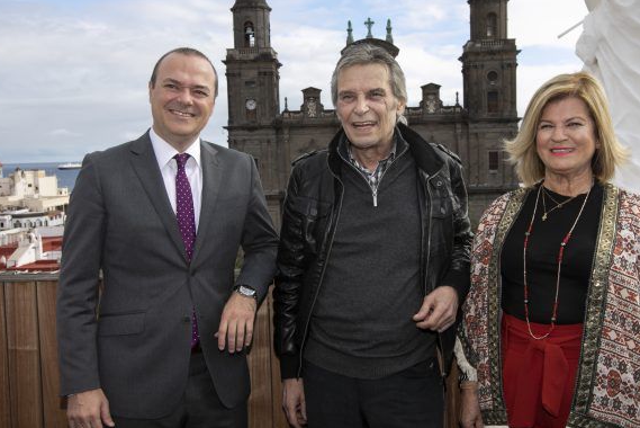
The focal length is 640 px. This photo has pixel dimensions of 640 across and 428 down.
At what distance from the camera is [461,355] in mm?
2148

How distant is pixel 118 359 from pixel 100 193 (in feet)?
1.71

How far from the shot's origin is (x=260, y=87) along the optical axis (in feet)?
107

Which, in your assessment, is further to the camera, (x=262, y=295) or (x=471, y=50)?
(x=471, y=50)

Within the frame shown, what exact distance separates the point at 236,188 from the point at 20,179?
65.2 metres

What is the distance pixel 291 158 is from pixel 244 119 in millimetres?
3090

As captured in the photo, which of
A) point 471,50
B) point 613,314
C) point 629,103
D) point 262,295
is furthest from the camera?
point 471,50

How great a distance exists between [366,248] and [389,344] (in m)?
0.31

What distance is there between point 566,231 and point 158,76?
135 centimetres

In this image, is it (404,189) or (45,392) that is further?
(45,392)

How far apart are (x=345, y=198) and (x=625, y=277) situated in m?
0.88

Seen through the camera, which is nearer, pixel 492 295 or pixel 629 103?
pixel 492 295

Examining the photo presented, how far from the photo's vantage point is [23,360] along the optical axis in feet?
8.28

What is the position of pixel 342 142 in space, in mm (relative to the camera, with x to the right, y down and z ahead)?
(76, -241, 2172)

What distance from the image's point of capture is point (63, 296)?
1.98m

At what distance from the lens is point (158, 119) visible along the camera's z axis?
6.84 feet

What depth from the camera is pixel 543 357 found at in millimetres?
1889

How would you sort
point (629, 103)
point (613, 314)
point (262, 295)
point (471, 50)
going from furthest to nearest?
1. point (471, 50)
2. point (629, 103)
3. point (262, 295)
4. point (613, 314)

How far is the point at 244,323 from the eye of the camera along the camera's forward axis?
2.06m

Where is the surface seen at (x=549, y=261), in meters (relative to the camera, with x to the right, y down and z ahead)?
(0.69, 0.14, 1.90)

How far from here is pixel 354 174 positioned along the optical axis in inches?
83.7

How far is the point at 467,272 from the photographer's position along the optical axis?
2.13 meters

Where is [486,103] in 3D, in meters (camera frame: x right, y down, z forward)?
(8.51, -5.67, 32.67)
